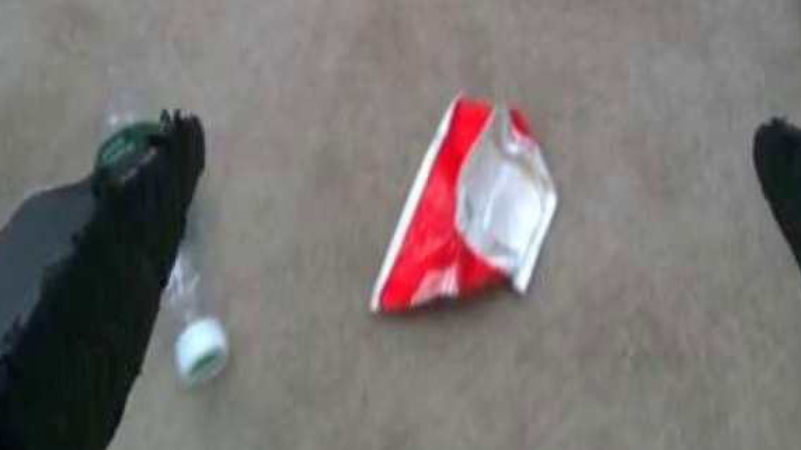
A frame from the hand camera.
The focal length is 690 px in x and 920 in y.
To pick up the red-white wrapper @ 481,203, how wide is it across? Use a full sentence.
For the red-white wrapper @ 481,203, the width is 9.5 centimetres.
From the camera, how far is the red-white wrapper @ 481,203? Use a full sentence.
Looking through the camera, the red-white wrapper @ 481,203 is about 46.3 centimetres away.
